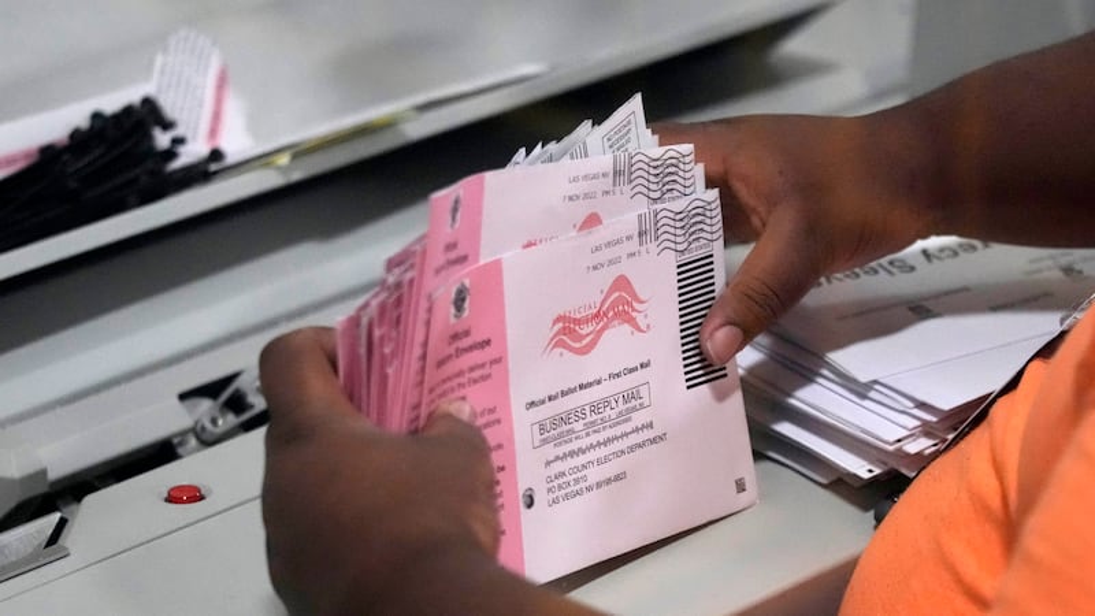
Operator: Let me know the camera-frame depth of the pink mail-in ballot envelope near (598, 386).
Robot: About 30.8 inches
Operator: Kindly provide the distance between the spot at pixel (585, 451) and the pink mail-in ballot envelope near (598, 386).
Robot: About 1.1 inches
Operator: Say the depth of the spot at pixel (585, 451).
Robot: About 31.0 inches
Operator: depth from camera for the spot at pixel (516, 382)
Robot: About 29.9 inches
